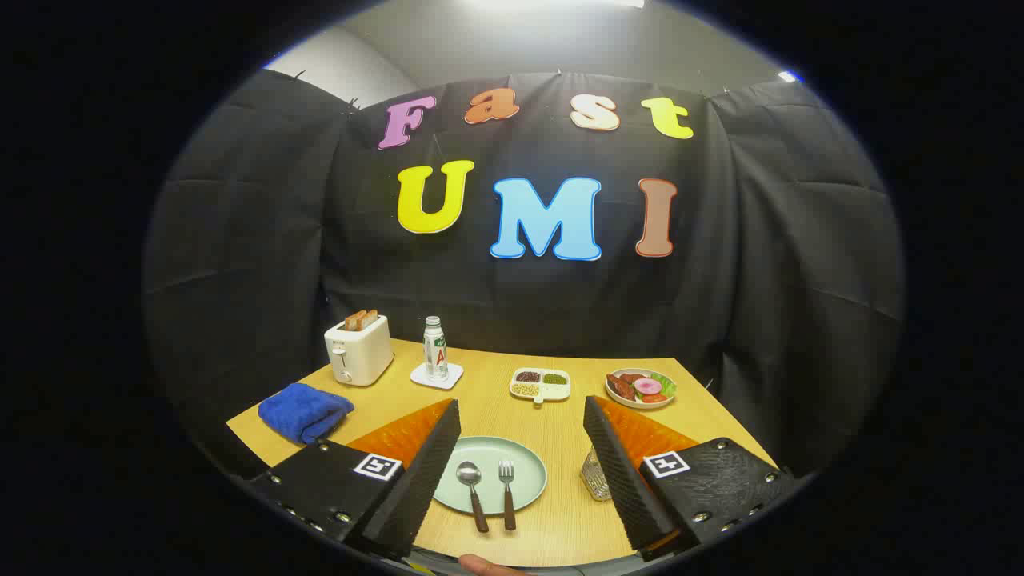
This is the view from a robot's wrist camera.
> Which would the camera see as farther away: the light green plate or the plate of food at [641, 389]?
The plate of food.
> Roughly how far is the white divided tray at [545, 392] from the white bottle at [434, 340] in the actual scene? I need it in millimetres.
324 millimetres.
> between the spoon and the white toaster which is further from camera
The white toaster.
